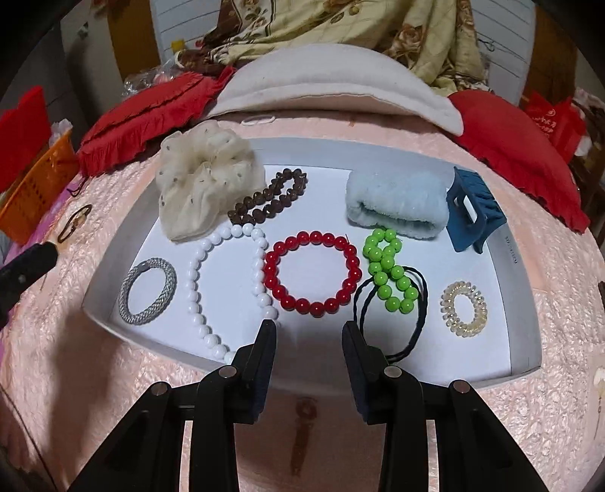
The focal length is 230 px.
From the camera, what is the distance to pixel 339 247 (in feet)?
0.553

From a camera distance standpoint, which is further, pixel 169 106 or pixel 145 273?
pixel 169 106

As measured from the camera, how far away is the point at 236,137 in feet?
0.637

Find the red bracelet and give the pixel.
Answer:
(312, 273)

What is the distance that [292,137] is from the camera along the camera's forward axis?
8.33 inches

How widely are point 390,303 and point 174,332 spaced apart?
0.483ft

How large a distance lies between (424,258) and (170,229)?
20.8 cm

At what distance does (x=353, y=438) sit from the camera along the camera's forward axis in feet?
0.345

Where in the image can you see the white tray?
(523, 265)

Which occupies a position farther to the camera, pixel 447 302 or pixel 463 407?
pixel 447 302

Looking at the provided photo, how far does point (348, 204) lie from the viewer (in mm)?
171

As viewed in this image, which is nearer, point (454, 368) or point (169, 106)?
point (454, 368)

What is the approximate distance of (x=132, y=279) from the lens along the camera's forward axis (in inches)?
6.34

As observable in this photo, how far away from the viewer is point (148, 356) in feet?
0.428

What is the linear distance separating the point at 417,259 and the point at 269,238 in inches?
4.57

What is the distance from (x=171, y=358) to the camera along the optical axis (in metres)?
0.116

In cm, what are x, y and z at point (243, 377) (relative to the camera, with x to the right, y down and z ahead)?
(-2.2, 3.9, 7.5)

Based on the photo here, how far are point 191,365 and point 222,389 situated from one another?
0.207 ft

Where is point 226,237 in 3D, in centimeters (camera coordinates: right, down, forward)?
(-6.2, -2.5, 17.9)
